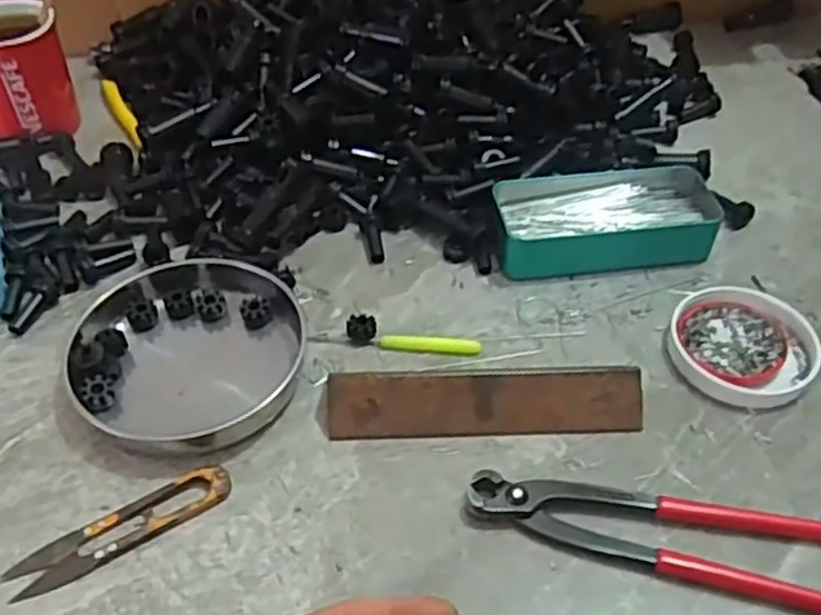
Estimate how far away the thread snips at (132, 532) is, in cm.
42.5
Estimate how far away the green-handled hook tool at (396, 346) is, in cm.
51.6
